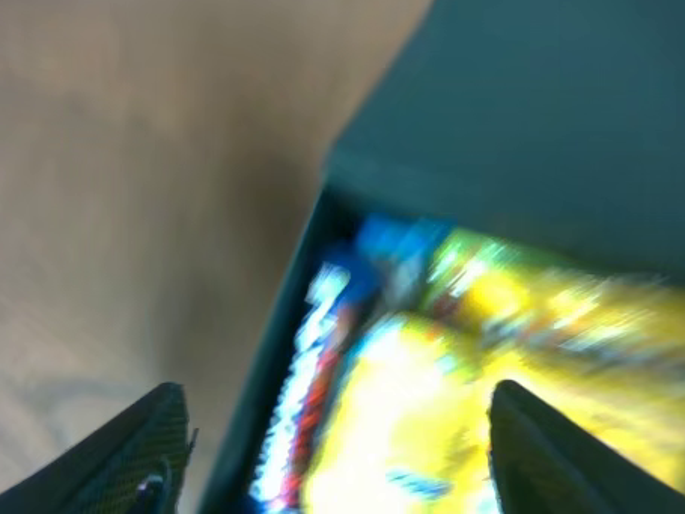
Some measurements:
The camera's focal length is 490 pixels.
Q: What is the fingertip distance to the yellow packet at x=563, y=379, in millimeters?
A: roughly 152 mm
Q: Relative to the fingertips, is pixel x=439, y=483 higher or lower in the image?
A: In the image, pixel x=439, y=483 appears lower than the fingertips.
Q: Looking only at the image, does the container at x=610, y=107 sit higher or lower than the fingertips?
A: In the image, the container at x=610, y=107 appears higher than the fingertips.
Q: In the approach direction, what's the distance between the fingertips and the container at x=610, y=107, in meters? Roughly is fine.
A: Roughly 0.21 m.
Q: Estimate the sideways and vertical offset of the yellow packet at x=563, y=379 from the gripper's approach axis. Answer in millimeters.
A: Move 98 mm right and 69 mm down.
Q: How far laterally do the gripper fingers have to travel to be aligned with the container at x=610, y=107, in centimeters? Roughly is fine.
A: From here, 16 cm right.
